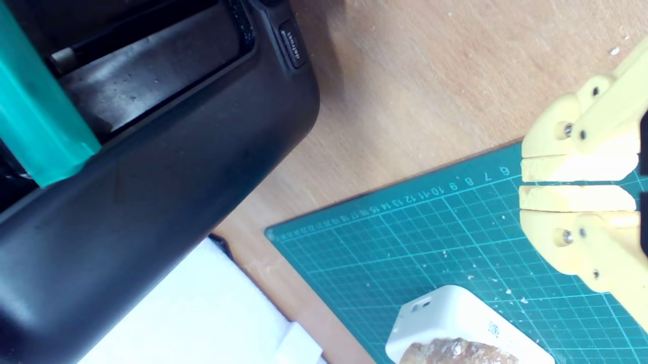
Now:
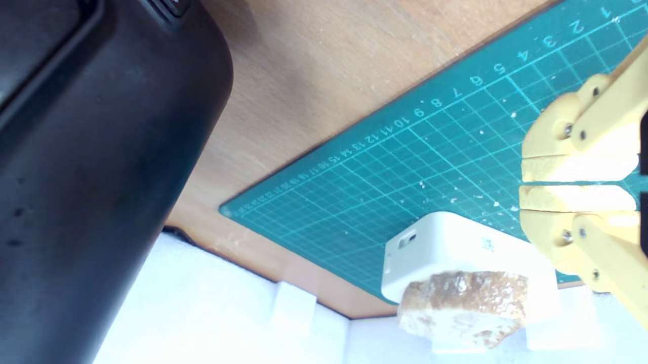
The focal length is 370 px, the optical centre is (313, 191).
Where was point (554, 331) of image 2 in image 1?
out of view
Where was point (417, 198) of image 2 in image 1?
[438, 267]
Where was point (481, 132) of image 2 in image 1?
[503, 217]
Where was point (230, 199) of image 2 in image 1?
[277, 224]
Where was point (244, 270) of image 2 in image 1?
[265, 298]
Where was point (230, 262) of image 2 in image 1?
[256, 286]
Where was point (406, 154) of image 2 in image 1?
[436, 221]
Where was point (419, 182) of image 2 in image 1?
[443, 250]
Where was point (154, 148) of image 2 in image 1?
[253, 145]
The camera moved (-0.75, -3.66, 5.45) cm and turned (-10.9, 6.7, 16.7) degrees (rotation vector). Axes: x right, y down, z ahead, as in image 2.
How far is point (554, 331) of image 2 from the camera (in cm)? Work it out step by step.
In image 1: out of view, so can't triangulate
Depth ≈ 41.2 cm
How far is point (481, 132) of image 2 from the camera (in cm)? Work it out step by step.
In image 1: (503, 217)
Lens distortion: small
Corrected for the turn = (503, 217) rotated by (10.9, -6.7, -16.7) degrees = (444, 100)
Parallax in x = 444 − 481 = -37 px
Pixels from centre = 444 − 313 = 131 px
Depth = (focal length × move right − pixels from centre × move ahead) ÷ parallax = (370 × (-0.75) − 131 × 5.45) ÷ (-37) = (-277.5 − 713.95) ÷ (-37) = -991.45 ÷ (-37) = 26.8 cm
